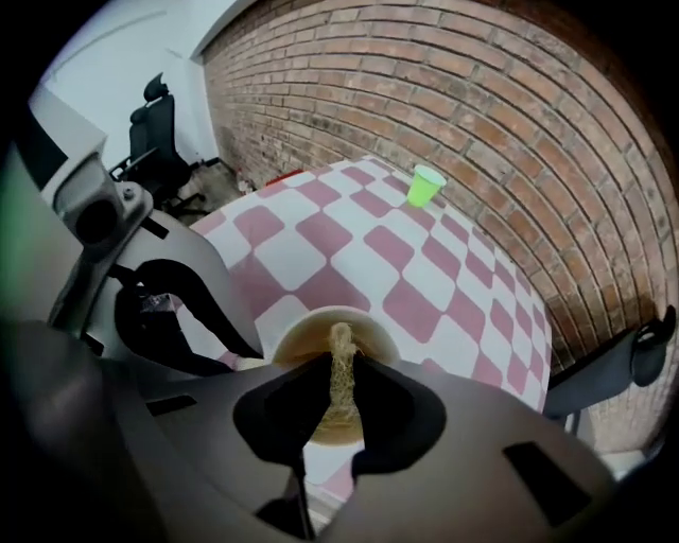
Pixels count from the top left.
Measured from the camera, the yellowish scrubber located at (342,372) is 10 centimeters away.
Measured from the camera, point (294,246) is 23 centimeters away.
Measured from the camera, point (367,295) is 22 centimeters away.
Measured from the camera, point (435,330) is 21 centimeters away.
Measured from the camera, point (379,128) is 38 centimeters away.
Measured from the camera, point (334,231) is 26 centimeters away.
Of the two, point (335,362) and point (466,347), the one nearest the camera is point (335,362).
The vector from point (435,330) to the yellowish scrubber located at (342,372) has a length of 17 centimeters.
